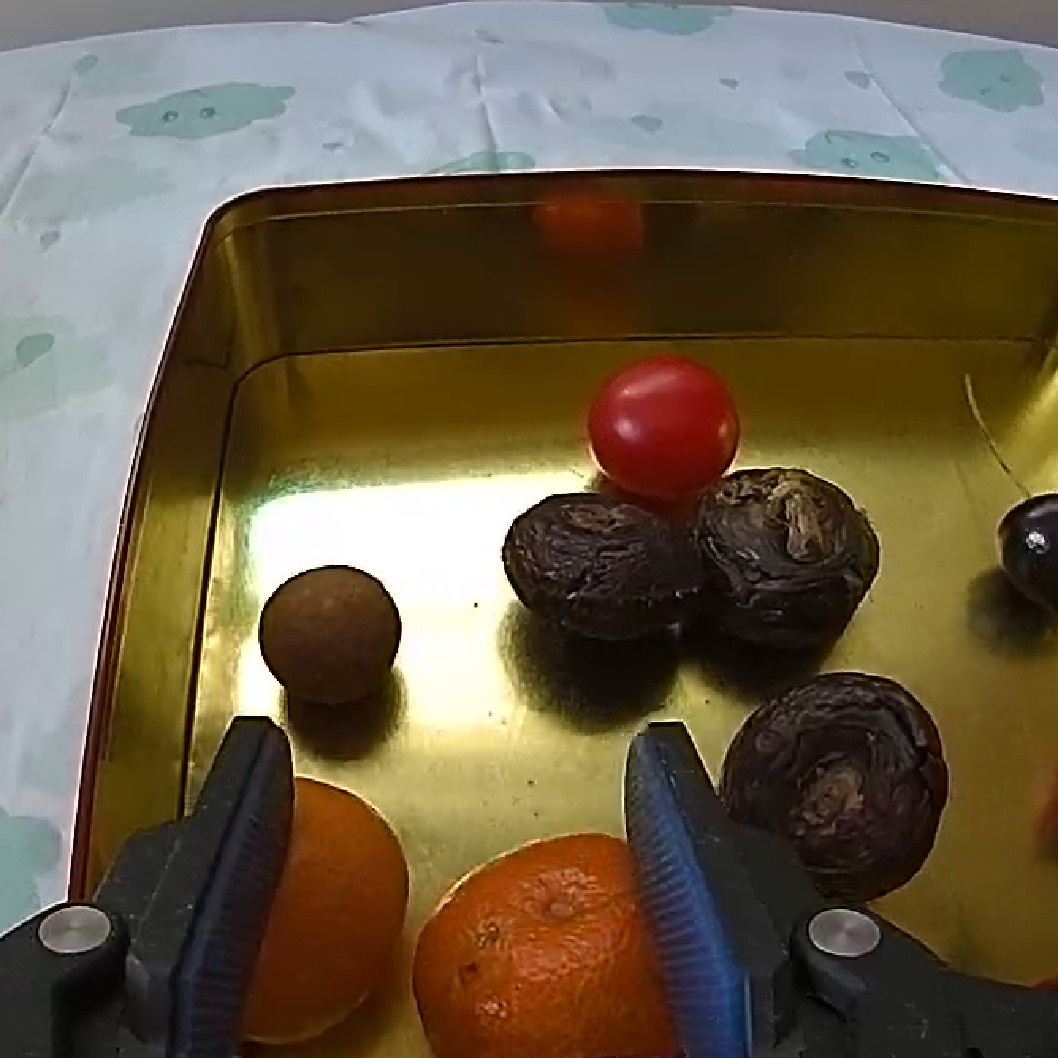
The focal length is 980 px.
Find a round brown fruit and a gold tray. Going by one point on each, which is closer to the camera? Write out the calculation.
Round brown fruit: pixel (330, 631), depth ≈ 16.8 cm
Gold tray: pixel (382, 366), depth ≈ 23.8 cm
Compare the depths: 16.8 < 23.8
Closer: round brown fruit
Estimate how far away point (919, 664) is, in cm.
18.0
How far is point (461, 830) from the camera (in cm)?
16.0
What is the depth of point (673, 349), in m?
0.24
